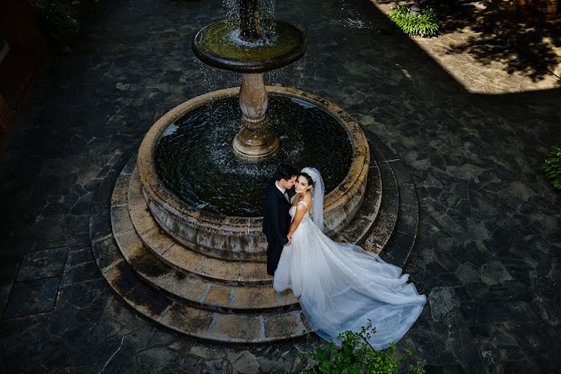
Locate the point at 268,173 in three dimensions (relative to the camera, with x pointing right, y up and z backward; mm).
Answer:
(-199, 247, -7015)

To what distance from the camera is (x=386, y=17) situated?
43.3ft

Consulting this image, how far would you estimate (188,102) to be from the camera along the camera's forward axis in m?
8.03

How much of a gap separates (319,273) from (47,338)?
3.71 m

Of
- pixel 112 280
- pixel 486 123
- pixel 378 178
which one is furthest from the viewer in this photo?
pixel 486 123

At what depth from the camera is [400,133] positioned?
8656 mm

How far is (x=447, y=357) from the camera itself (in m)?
5.18

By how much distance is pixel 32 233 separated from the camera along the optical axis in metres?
6.77

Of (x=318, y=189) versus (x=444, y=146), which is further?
(x=444, y=146)

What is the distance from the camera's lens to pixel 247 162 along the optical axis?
283 inches

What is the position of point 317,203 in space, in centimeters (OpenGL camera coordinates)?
(49, -21, -517)

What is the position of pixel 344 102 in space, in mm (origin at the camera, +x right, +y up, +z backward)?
(1538, 2044, -9508)

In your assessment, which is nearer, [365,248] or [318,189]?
[318,189]

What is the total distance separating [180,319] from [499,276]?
4824 millimetres

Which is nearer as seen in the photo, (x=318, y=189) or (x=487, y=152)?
(x=318, y=189)

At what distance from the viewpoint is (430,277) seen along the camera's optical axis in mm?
6066

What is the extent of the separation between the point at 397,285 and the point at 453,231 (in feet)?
5.99

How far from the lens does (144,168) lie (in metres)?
6.58

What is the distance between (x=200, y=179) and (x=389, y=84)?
230 inches

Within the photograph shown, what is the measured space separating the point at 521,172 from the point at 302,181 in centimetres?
546

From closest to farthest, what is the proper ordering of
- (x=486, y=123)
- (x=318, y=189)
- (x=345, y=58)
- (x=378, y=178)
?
(x=318, y=189) < (x=378, y=178) < (x=486, y=123) < (x=345, y=58)

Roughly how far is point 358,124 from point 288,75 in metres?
3.20

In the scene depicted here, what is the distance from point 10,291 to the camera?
237 inches
